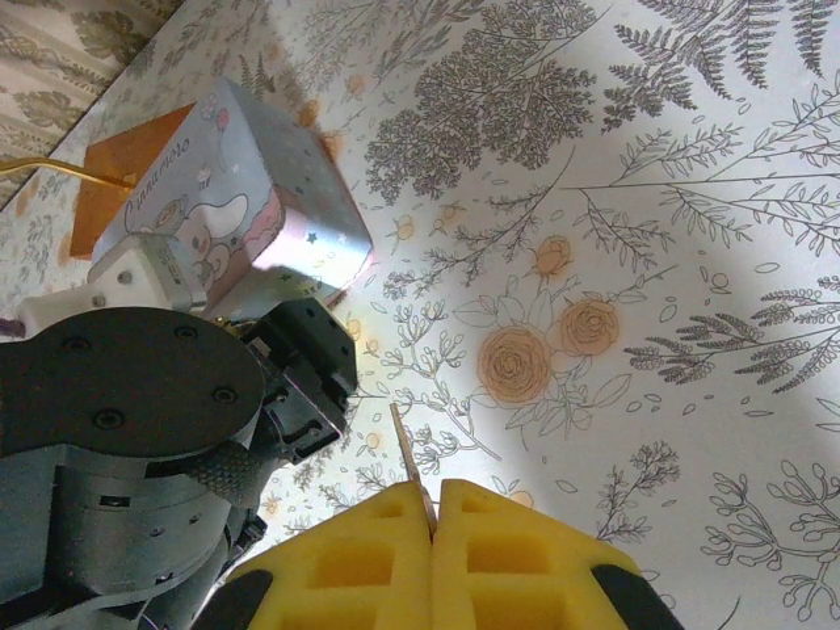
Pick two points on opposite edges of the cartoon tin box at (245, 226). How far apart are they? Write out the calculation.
True size ~ 14.7 cm
Endpoints: (154, 163), (337, 290)
Size in the image = sqrt((337 - 154)**2 + (290 - 163)**2) = 223 px
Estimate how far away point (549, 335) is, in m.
0.246
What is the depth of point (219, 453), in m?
0.119
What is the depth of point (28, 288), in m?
0.626
